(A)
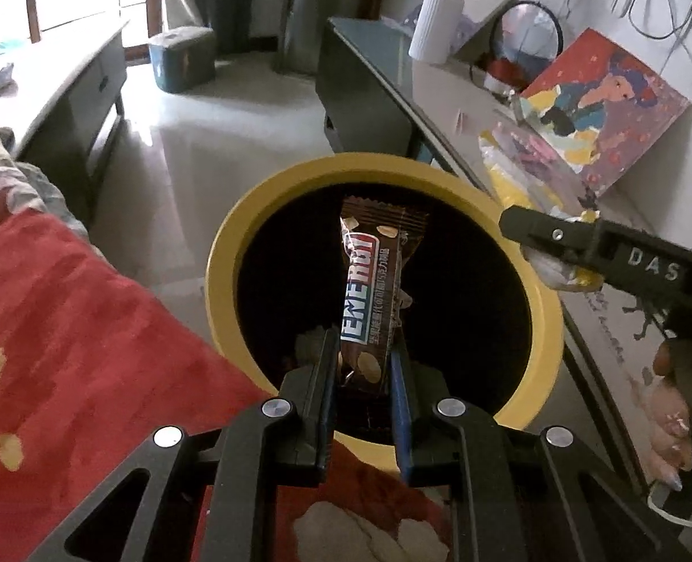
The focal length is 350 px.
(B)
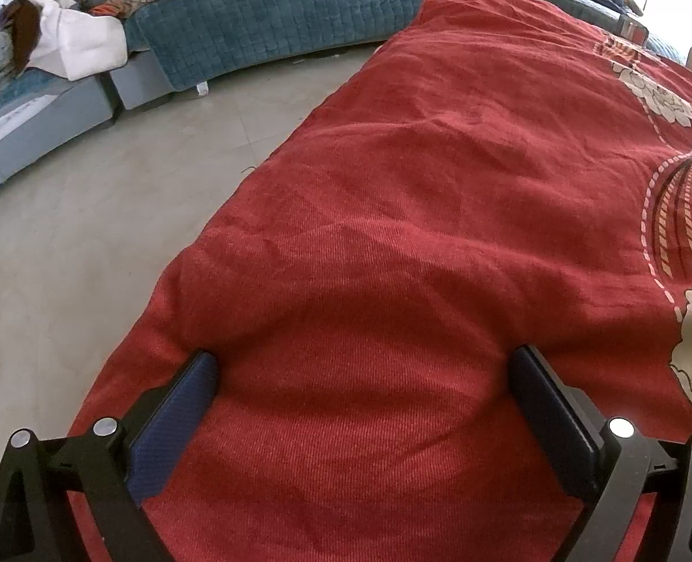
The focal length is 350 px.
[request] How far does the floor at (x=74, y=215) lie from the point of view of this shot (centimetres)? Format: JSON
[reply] {"result_cm": 84.9}
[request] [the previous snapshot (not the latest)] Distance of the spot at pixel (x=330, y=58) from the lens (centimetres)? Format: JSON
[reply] {"result_cm": 91.8}
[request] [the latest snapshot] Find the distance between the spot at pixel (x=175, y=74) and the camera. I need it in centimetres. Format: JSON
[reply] {"result_cm": 99.4}
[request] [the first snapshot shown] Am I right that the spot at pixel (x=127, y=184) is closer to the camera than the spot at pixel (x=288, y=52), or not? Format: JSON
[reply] {"result": true}
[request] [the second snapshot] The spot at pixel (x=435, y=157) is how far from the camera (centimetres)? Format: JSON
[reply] {"result_cm": 14.4}
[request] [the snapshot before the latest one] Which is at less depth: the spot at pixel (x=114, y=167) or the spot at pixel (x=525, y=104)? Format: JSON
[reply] {"result": "spot at pixel (x=525, y=104)"}
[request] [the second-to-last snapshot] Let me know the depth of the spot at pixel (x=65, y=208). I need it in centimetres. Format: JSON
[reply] {"result_cm": 26.2}
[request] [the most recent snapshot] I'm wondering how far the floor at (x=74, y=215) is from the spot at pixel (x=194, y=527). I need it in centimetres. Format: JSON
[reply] {"result_cm": 114.2}
